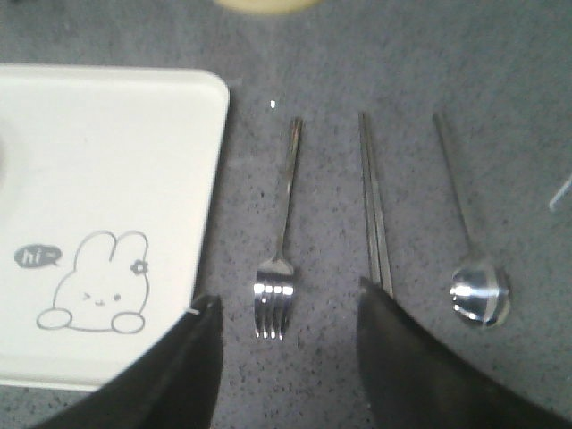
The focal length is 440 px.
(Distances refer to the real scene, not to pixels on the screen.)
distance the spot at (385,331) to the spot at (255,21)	16.3 inches.
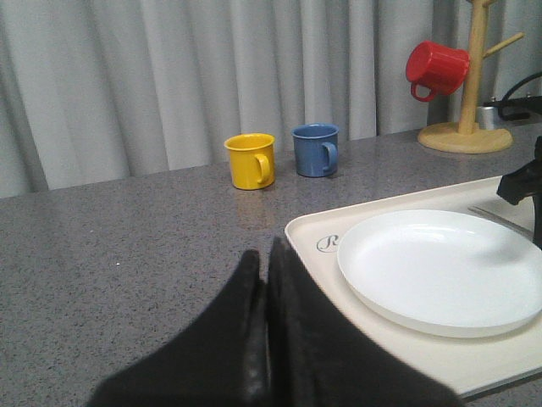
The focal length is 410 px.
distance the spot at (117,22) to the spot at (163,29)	2.9 inches.
